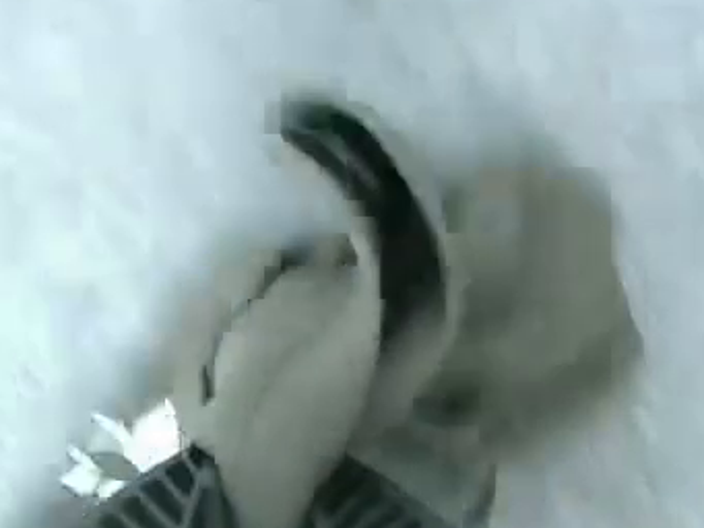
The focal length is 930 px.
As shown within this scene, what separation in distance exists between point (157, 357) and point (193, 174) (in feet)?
0.208

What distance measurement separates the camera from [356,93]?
0.997 ft

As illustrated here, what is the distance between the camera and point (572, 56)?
0.958ft

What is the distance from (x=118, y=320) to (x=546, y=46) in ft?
0.543

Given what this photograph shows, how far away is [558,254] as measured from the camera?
261 mm

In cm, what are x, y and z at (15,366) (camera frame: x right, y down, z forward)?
(-11.8, 3.6, 32.1)

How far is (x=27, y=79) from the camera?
325 millimetres

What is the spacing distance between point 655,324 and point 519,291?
5.4cm

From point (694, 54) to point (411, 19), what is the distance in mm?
86

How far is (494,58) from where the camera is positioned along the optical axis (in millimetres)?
296

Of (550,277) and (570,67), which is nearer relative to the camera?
(550,277)

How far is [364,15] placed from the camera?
0.998 ft

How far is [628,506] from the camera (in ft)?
0.925

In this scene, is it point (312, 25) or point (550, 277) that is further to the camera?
point (312, 25)

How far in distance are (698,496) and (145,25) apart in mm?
232

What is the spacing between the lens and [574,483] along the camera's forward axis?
28.5cm

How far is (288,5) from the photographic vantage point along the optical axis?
1.013 feet

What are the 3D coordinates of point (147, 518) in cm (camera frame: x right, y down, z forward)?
(-2.5, 3.1, 11.1)

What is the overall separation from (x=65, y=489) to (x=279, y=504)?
0.219m

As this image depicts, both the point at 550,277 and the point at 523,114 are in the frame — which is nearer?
the point at 550,277

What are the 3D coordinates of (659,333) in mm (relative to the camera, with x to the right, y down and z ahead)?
(92, 21, 284)
